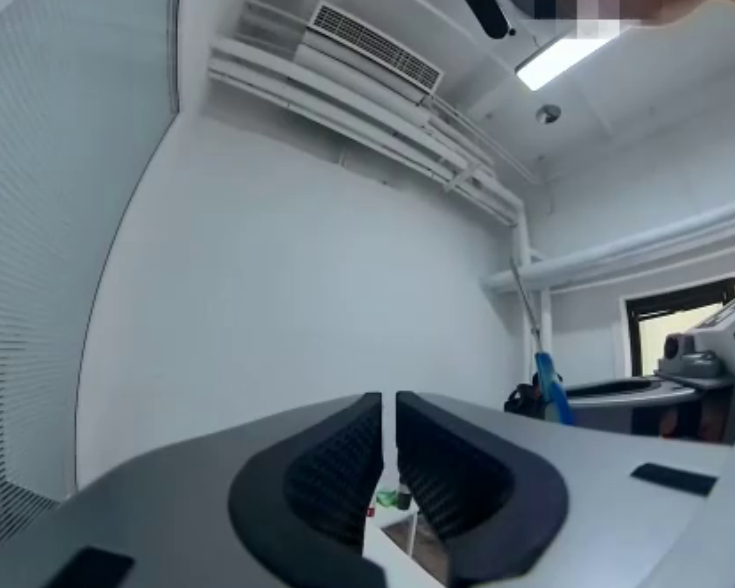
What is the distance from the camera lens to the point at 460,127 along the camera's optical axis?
1897 millimetres

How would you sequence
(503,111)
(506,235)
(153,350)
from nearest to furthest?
(153,350)
(503,111)
(506,235)

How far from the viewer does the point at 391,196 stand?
2.11 m

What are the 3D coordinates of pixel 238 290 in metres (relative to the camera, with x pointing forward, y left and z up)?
(1.464, 0.732, 0.012)

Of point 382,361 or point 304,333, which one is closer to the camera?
point 304,333

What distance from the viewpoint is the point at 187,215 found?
4.491ft

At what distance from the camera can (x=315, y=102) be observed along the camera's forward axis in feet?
4.76

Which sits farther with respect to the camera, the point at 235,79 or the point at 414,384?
the point at 414,384

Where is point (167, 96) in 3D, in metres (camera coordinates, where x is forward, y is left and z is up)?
(0.951, 1.004, 0.929)

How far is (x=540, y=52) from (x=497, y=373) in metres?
2.54

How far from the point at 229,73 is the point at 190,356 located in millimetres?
1648

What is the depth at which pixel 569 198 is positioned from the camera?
2.01 metres

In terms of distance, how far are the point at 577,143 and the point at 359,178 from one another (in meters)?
2.16

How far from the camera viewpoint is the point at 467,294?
232.6cm

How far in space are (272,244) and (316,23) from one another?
4.296 ft

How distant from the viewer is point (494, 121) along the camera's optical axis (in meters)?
1.98

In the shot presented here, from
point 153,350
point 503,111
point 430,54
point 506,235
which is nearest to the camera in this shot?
point 153,350

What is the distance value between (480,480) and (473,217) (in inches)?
112.02

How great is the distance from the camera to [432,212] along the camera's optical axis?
2.30 meters

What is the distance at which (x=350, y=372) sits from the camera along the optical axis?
1700 mm

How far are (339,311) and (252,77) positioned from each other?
1.58 meters

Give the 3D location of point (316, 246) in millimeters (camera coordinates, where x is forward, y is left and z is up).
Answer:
(1737, 336, 313)

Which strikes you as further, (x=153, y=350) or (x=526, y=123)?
(x=526, y=123)
